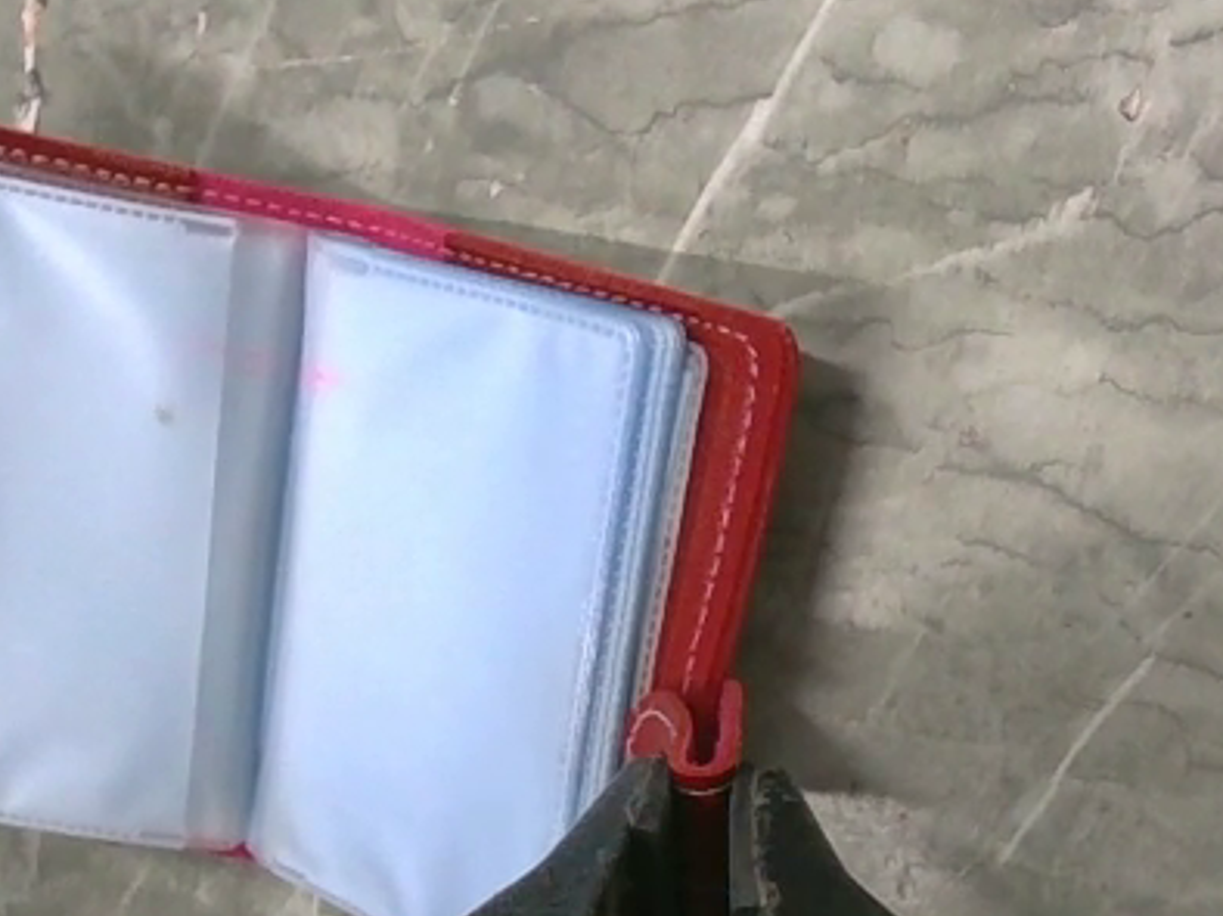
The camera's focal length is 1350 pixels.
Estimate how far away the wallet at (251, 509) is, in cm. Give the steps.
Real size ≈ 9.5 cm
Edges: (178, 847), (320, 197)
Size in the image = sqrt((320 - 178)^2 + (847 - 197)^2) = 665 px
Depth = focal length * real size / size in the image = 1350 * 9.5 / 665 = 19.3 cm
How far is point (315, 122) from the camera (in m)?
0.191
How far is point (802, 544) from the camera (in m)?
0.166
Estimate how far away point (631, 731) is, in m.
0.165
